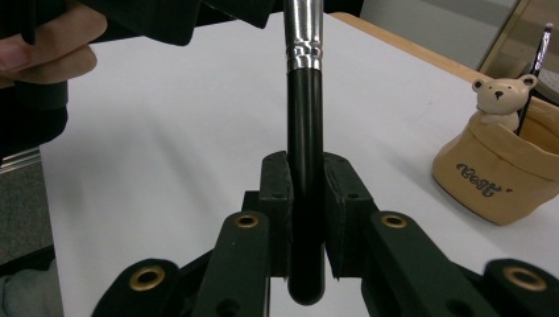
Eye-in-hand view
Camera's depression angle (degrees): 45°
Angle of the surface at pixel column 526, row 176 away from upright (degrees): 1°
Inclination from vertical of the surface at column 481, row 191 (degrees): 2°
